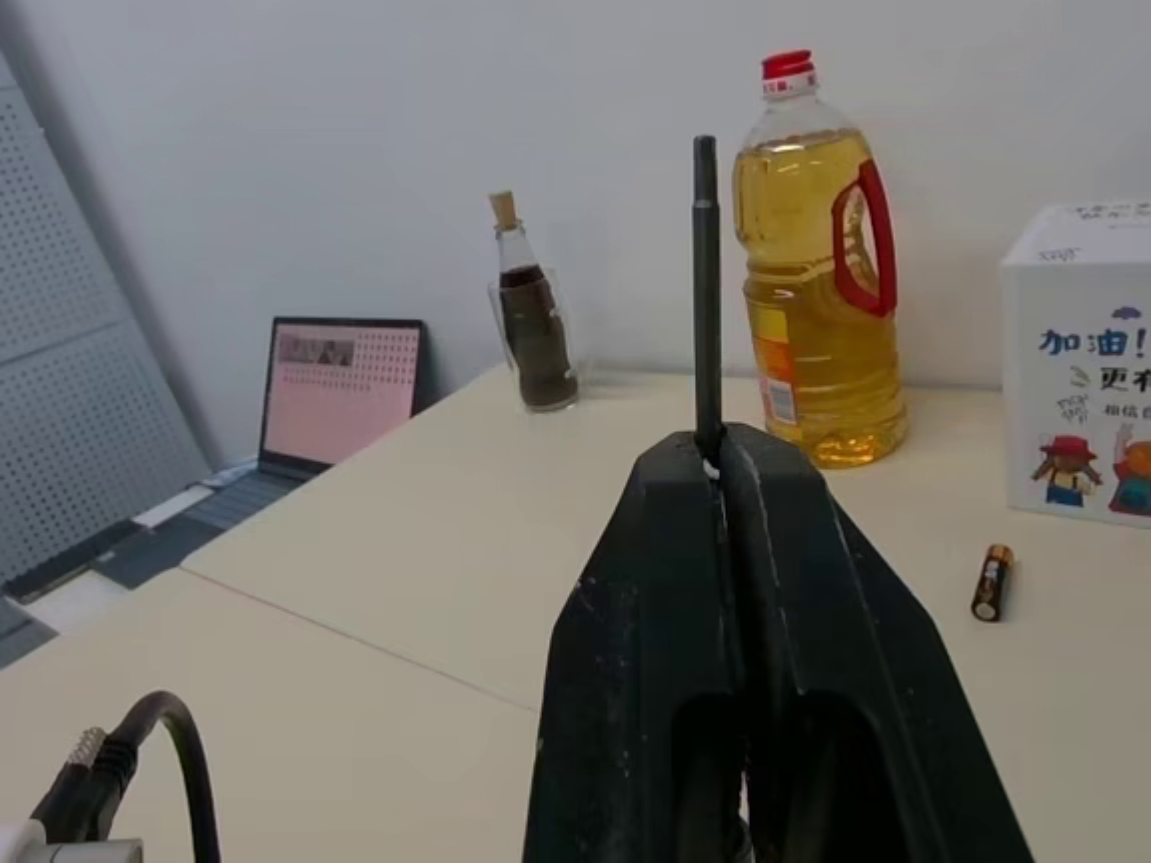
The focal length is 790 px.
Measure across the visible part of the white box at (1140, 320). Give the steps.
Physical size ≈ 18.8 cm
Endpoints: (1140, 202), (1140, 526)
Apparent size = 526 − 202 = 324 px
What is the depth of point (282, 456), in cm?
114.4
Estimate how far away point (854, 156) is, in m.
0.480
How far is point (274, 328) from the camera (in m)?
1.154
